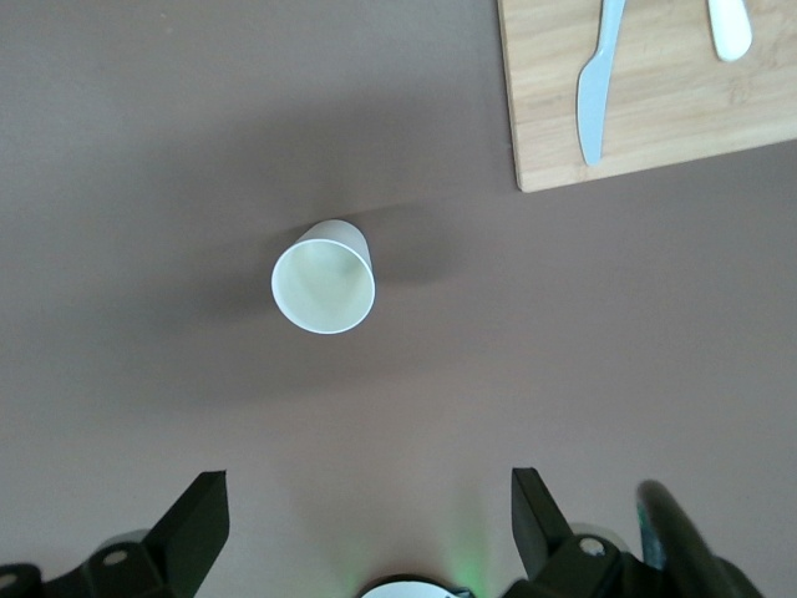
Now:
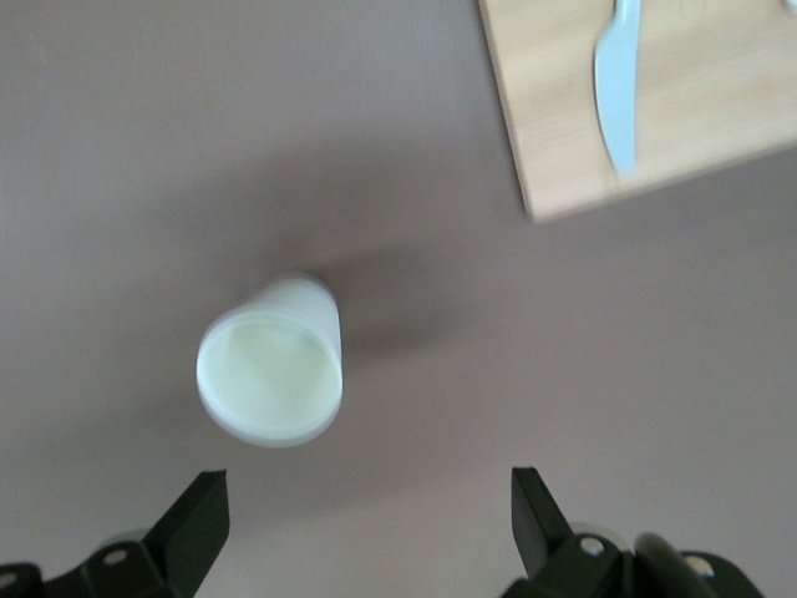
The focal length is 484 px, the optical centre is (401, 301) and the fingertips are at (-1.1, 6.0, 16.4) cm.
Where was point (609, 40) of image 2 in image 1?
[591, 68]
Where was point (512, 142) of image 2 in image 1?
[512, 134]
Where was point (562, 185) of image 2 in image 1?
[545, 170]
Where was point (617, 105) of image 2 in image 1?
[591, 116]
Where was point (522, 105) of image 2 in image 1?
[522, 108]
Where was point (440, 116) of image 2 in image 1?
[460, 107]
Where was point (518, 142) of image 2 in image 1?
[517, 135]
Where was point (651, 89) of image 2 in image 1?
[618, 106]
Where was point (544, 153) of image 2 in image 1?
[535, 145]
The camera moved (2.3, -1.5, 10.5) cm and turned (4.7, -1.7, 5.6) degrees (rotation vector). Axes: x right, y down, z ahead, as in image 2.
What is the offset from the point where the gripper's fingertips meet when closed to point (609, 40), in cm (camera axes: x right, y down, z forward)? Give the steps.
Same point in image 1: (591, 68)
Lens distortion: small
With the camera's turn undone = (591, 68) rotated by (-4.7, 1.7, -5.6) degrees = (579, 95)
Disparity in y = 95 - 40 = 55 px
Pixels from centre = 95 - 301 = -206 px
Depth = (focal length * move down - pixels from centre * move ahead) / disparity = (484 * (-1.5) - (-206) * 10.5) / 55 = (-726 - (-2163)) / 55 = 1437 / 55 = 26.1 cm
Right of the camera: about 11.3 cm
Down from the camera: about -14.3 cm
Offset = (right, down, depth) - fingertips = (11.3, -14.3, 26.1) - (-1.1, 6.0, 16.4) = (12.4, -20.3, 9.7) cm
Between the fingers? no
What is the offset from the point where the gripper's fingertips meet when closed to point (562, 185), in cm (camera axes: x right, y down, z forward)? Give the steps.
Same point in image 1: (545, 170)
Lens distortion: small, but the shift is too small to rely on once the turn is undone
Estimated depth: about 28.1 cm
Right of the camera = (x - centre x) * depth / focal length = (562 - 401) * 28.1 / 484 = 9.3 cm
Down from the camera = (y - centre y) * depth / focal length = (185 - 301) * 28.1 / 484 = -6.7 cm
Offset = (right, down, depth) - fingertips = (9.3, -6.7, 28.1) - (-1.1, 6.0, 16.4) = (10.4, -12.7, 11.7) cm
Between the fingers? no
